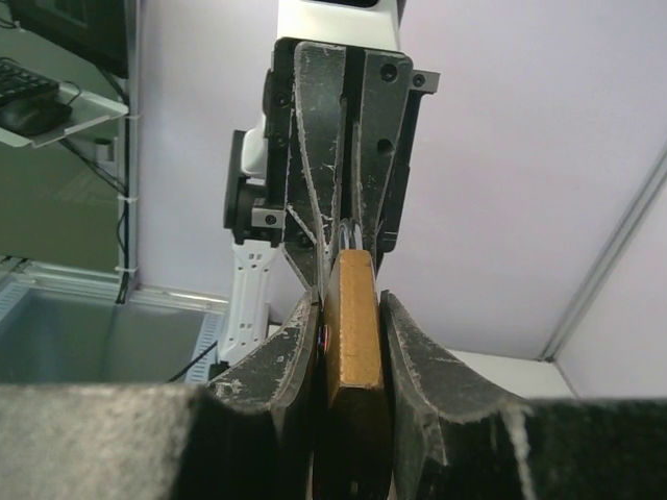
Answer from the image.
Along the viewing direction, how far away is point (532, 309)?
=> 106.2 cm
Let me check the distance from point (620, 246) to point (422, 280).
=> 43.8 cm
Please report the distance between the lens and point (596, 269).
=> 98.8 cm
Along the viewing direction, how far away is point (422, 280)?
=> 101.0 cm
